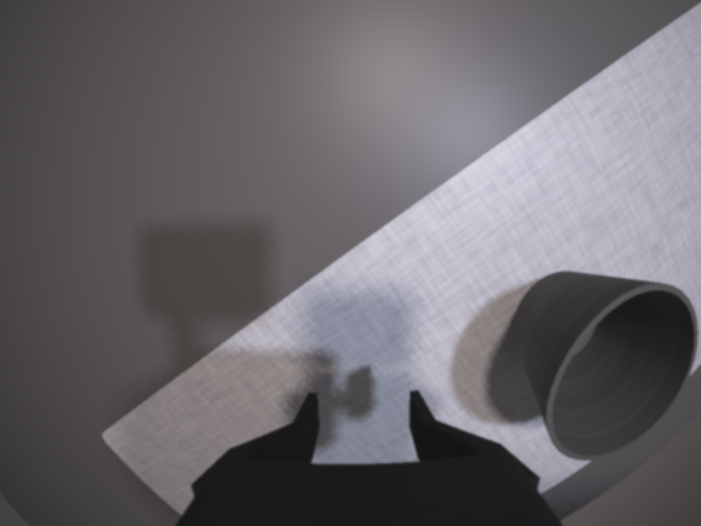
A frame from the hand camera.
[request] which is nearer, pixel [79, 215] or the cup seen at [610, 362]
Reply in plain English.
[reply] Of pixel [79, 215] and the cup seen at [610, 362], the camera is closer to the cup seen at [610, 362].
[request] I'd like to know which is nearer the camera: pixel [215, 422] or pixel [143, 158]. Reply in plain English.
[reply] In the depth comparison of pixel [215, 422] and pixel [143, 158], the closer one is pixel [143, 158].
[request] Any idea how far the cup seen at [610, 362] is from pixel [79, 215]? Reply in plain English.
[reply] The real-world distance between the cup seen at [610, 362] and pixel [79, 215] is approximately 35.9 cm.
[request] What's the camera depth reading for pixel [101, 5]? Reply in plain English.
[reply] The estimated depth of pixel [101, 5] from the camera is 16.6 cm.
